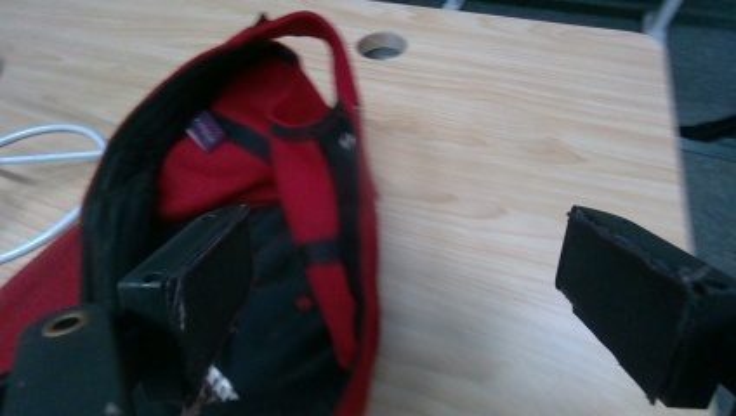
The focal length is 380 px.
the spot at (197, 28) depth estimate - 0.414 m
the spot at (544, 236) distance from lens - 0.232 m
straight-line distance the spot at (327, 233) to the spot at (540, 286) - 0.125 m
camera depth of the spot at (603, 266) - 0.079 m
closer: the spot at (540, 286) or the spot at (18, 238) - the spot at (540, 286)
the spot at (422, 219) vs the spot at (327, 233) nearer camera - the spot at (327, 233)
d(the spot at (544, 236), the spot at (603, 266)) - 0.164 m
